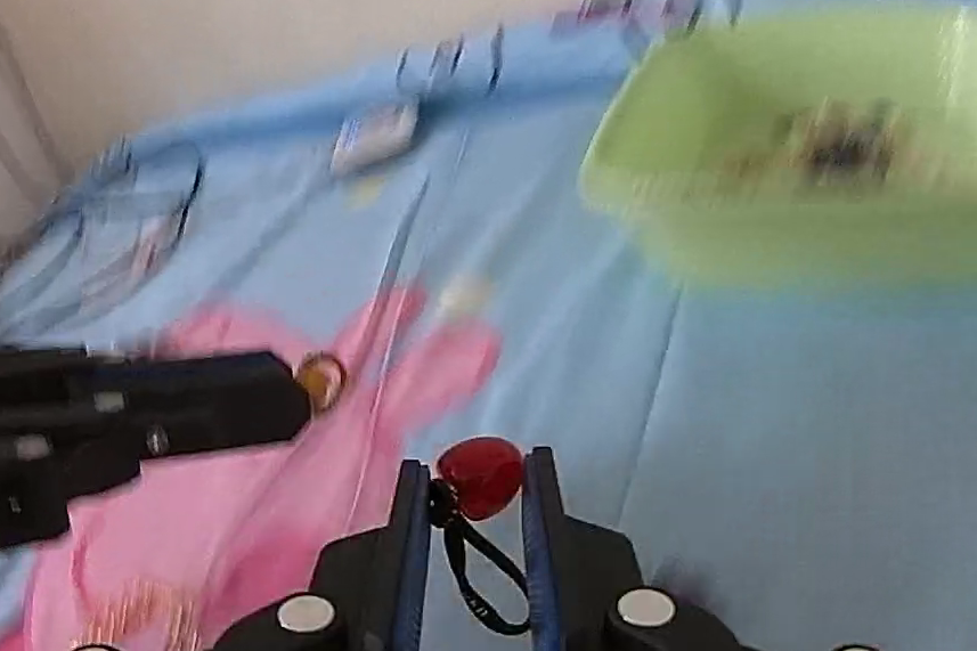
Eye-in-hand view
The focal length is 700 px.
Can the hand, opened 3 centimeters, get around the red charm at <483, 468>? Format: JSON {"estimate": true}
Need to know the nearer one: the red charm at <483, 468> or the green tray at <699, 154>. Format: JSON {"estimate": "red charm"}
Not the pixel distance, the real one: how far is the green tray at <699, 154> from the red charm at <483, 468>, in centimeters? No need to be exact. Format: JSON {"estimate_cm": 24}
